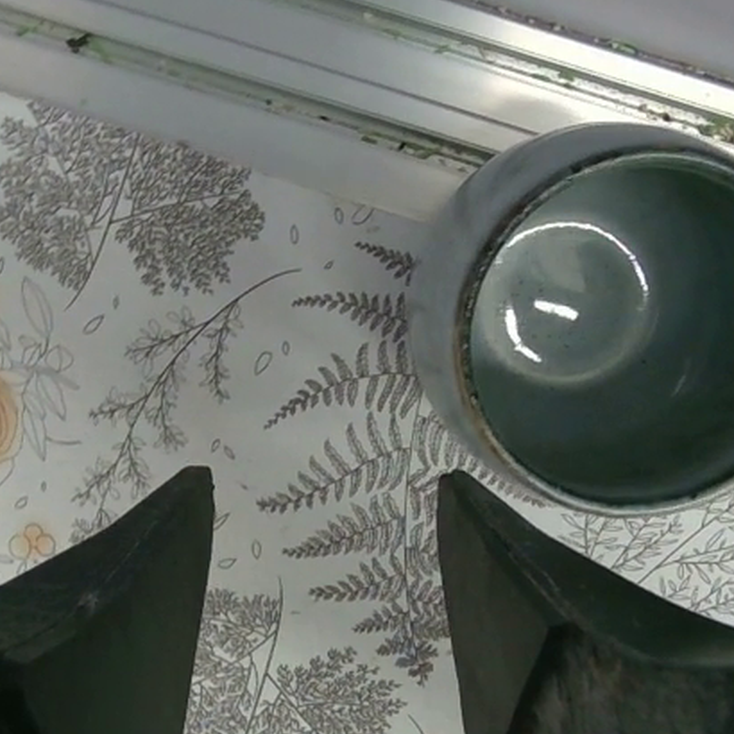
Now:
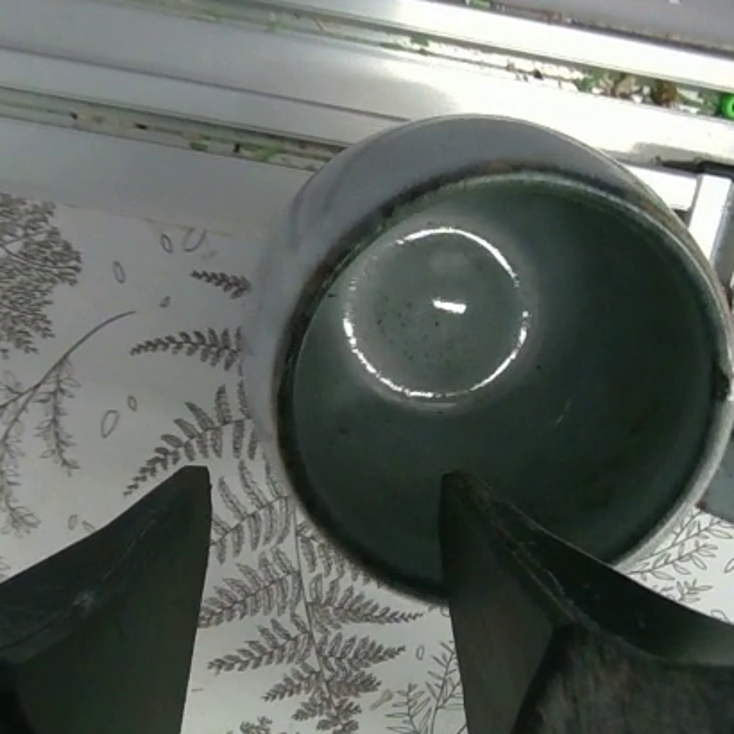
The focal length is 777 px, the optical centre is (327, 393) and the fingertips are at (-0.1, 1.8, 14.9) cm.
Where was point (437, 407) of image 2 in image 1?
[550, 382]
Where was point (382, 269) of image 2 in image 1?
[524, 254]
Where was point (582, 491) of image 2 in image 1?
[679, 452]
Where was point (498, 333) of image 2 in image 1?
[613, 326]
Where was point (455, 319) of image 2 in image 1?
[578, 308]
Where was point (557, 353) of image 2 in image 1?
[663, 349]
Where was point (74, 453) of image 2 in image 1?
[228, 385]
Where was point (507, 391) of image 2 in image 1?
[612, 376]
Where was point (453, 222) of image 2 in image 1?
[593, 220]
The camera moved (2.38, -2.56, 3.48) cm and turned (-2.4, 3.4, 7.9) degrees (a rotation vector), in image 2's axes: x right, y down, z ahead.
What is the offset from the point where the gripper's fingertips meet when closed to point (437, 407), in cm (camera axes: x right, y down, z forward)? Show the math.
Match in image 1: (550, 382)
Lens distortion: small
With the camera's turn undone = (550, 382) rotated by (2.4, -3.4, -7.9) degrees = (496, 323)
Disparity in y = 323 − 407 = -84 px
Pixels from centre = 323 − 393 = -70 px
Depth = (focal length × move down − pixels from centre × move ahead) / disparity = (777 × (-2.56) − (-70) × 3.48) / (-84) = (-1989.12 − (-243.6)) / (-84) = -1745.52 / (-84) = 20.8 cm
Right of the camera = (x − centre x) × depth / focal length = (437 − 327) × 20.8 / 777 = 2.9 cm
Down from the camera = (y − centre y) × depth / focal length = (407 − 393) × 20.8 / 777 = 0.4 cm
Offset = (right, down, depth) − fingertips = (2.9, 0.4, 20.8) − (-0.1, 1.8, 14.9) = (3.0, -1.4, 5.9) cm
Between the fingers? no
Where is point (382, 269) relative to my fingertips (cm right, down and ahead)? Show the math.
Match in image 1: (524, 254)
Lens distortion: small
With the camera's turn undone = (524, 254) rotated by (2.4, -3.4, -7.9) degrees = (454, 200)
Disparity in x = 454 − 382 = 72 px
Pixels from centre = 454 − 327 = 127 px
Depth = (focal length × move right − pixels from centre × move ahead) / disparity = (777 × 2.38 − 127 × 3.48) / 72 = (1849.26 − 441.96) / 72 = 1407.3 / 72 = 19.5 cm
Right of the camera = (x − centre x) × depth / focal length = (382 − 327) × 19.5 / 777 = 1.4 cm
Down from the camera = (y − centre y) × depth / focal length = (269 − 393) × 19.5 / 777 = -3.1 cm
Offset = (right, down, depth) − fingertips = (1.4, -3.1, 19.5) − (-0.1, 1.8, 14.9) = (1.5, -4.9, 4.6) cm
Between the fingers? no
